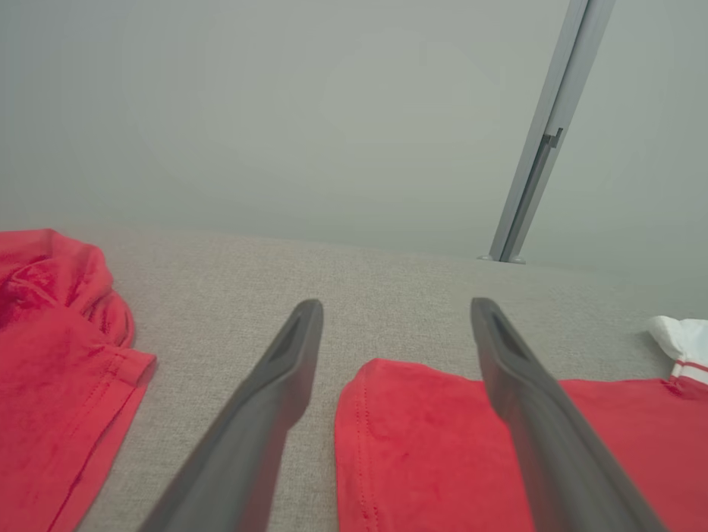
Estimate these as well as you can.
Q: Which sits further from the lens, the surface at x=222, y=207 or the surface at x=291, y=486?
A: surface at x=222, y=207
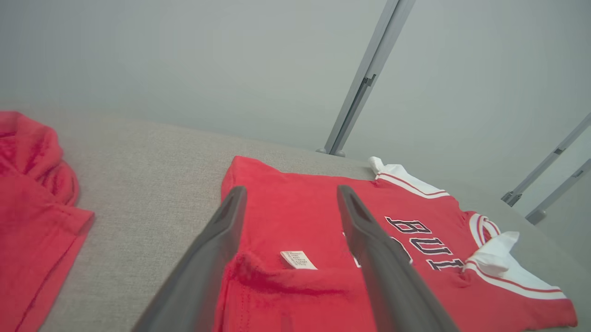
Q: Which sits further from the lens, the surface at x=180, y=15 or the surface at x=230, y=229?
A: surface at x=180, y=15
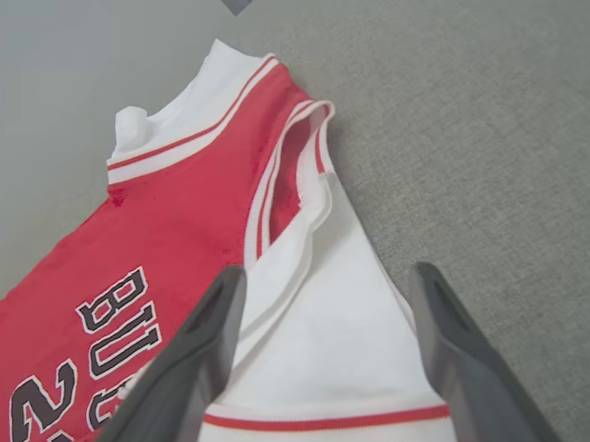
Q: Which sits further from the lens, the surface at x=183, y=349 or the surface at x=419, y=400?
A: surface at x=419, y=400
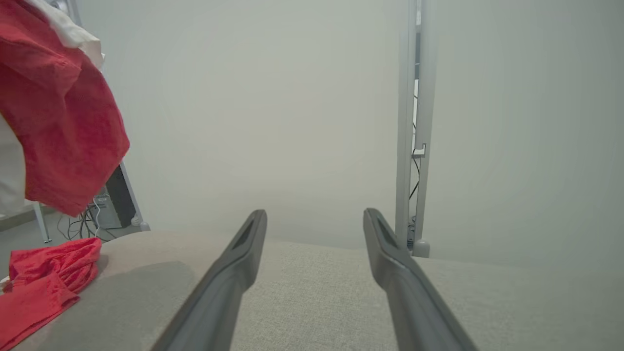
Q: Which sits further from the lens, the surface at x=531, y=191 or the surface at x=238, y=72?
A: surface at x=238, y=72
